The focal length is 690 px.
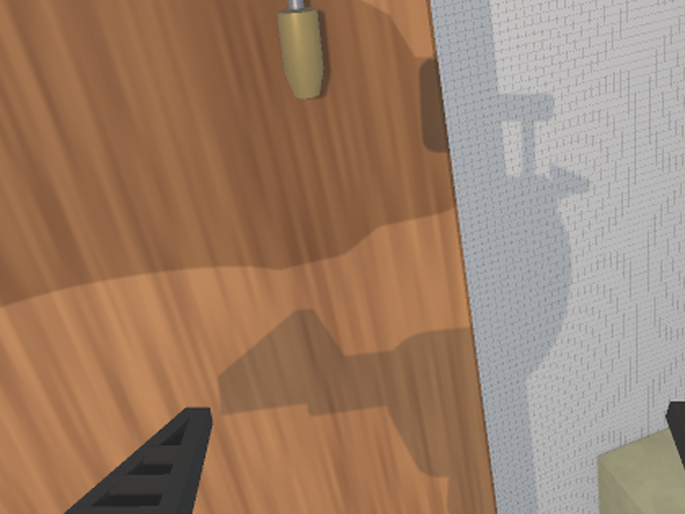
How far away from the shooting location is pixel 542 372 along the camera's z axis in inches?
50.69

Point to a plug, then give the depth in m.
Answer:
[299, 31], 0.177 m

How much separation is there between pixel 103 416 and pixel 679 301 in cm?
129.8

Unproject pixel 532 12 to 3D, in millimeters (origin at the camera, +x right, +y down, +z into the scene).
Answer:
(279, -361, 971)

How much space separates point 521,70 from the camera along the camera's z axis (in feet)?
3.307

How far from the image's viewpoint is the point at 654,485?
1.334 metres

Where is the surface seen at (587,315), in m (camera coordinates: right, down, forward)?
(0.458, 0.110, 1.255)

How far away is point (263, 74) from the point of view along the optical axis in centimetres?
19.0

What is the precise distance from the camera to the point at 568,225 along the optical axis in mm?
1155

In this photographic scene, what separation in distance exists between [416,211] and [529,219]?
955 millimetres

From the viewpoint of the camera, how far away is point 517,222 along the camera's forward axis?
1127mm

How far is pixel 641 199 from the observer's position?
116.9 cm

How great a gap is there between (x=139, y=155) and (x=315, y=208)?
0.173ft

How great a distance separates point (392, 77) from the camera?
0.654 feet
